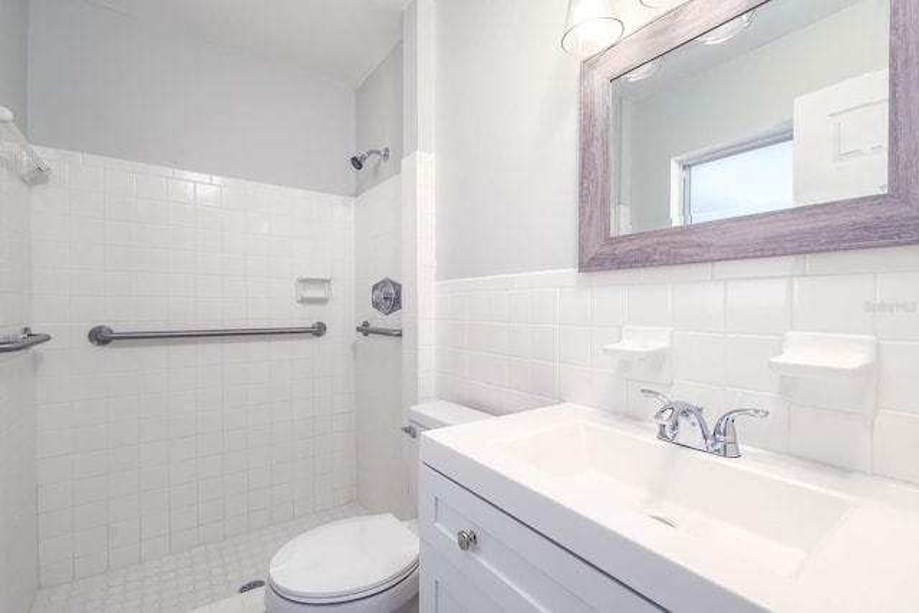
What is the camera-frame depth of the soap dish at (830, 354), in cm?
61.0
